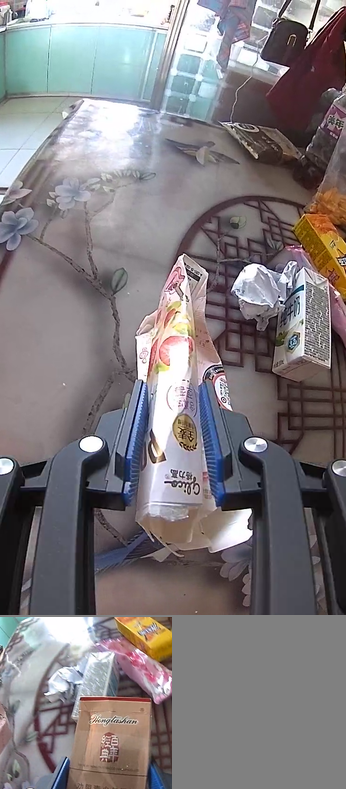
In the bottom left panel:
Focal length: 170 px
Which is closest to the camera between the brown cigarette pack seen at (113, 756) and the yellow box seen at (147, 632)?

brown cigarette pack

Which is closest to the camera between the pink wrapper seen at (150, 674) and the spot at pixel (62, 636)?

pink wrapper seen at (150, 674)

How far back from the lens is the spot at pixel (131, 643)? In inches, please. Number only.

11.8

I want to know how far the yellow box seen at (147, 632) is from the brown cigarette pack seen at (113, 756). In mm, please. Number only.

230

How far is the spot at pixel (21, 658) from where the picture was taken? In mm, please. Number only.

442

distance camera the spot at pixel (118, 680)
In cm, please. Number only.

25.9

